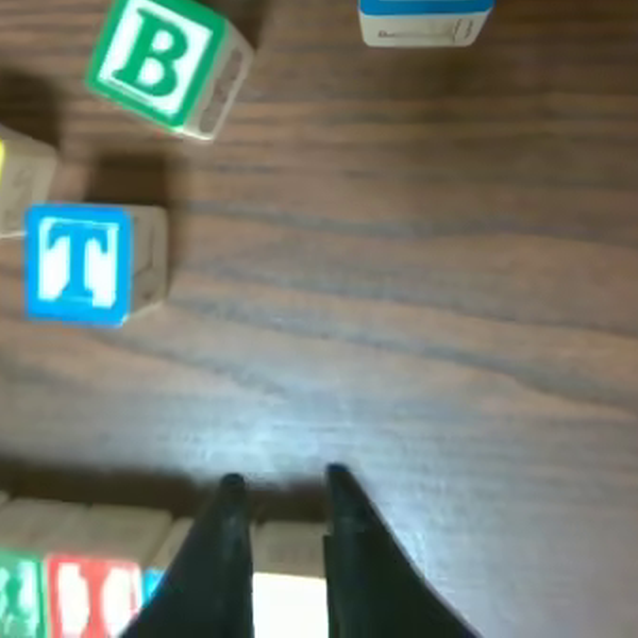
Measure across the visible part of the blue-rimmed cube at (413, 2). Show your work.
Physical span ≈ 3.0 cm
Opposite edges: (359, 2), (493, 2)
Span in pixels = 493 - 359 = 134 px
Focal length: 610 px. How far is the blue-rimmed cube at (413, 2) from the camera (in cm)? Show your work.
Depth = focal length * physical span / span in pixels = 610 * 3.0 / 134 = 13.7 cm
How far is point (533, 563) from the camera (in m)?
0.184
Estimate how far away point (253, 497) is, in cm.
19.8
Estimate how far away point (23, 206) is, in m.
0.184
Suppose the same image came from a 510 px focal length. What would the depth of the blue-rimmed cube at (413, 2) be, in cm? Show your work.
Depth = focal length * physical span / span in pixels = 510 * 3.0 / 134 = 11.4 cm
